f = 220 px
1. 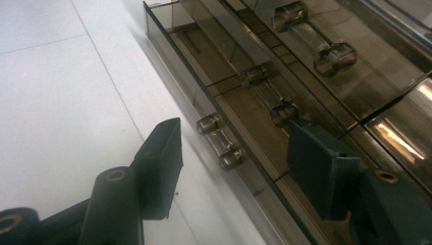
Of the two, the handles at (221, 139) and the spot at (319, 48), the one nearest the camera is the spot at (319, 48).
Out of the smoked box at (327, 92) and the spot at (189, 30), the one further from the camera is the spot at (189, 30).
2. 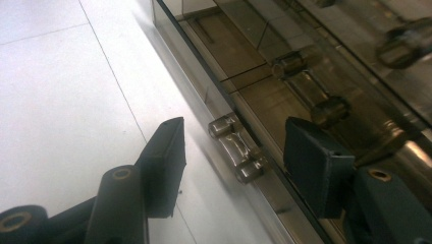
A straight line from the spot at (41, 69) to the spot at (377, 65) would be 17 cm long.
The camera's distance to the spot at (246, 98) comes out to 14 cm.
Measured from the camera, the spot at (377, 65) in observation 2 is 7 cm away.
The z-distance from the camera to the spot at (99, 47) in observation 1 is 17 cm.
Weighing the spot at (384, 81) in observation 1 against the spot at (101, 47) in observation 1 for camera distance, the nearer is the spot at (384, 81) in observation 1.
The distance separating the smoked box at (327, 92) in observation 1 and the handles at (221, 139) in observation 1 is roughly 6 cm.
